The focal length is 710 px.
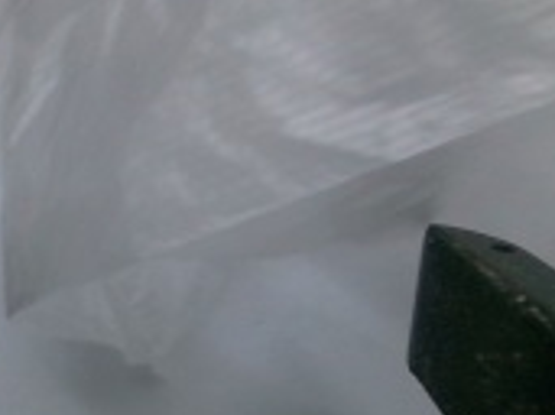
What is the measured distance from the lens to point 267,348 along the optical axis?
0.140 metres

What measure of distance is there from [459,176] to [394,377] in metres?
0.048

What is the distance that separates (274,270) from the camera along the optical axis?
0.486 feet

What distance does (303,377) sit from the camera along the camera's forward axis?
0.454ft

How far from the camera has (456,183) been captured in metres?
0.163

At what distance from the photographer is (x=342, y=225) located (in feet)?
0.509

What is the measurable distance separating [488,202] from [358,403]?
0.175ft

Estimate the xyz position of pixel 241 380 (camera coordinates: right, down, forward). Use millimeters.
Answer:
(-7, 33, 137)

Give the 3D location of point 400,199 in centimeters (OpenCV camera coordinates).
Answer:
(2.5, -0.2, 15.9)

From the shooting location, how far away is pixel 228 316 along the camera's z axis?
0.468ft

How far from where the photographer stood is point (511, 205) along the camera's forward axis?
0.161 m

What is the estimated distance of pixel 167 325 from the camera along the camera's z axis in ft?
0.458

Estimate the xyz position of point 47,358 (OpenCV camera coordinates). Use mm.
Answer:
(-46, 30, 135)

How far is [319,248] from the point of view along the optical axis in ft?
0.498
